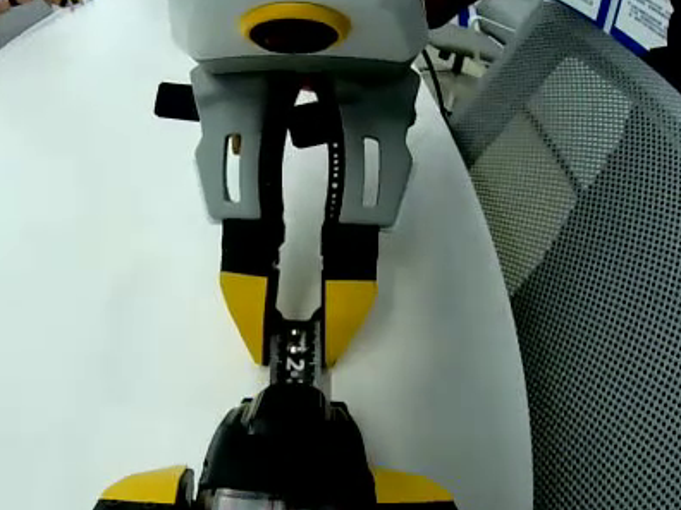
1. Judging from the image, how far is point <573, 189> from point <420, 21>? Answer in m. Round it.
0.19 m
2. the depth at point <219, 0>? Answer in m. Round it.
0.07 m
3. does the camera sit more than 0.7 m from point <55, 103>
no
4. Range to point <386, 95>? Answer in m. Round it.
0.13 m
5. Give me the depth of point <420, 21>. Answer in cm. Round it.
8 cm
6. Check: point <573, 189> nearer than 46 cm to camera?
yes
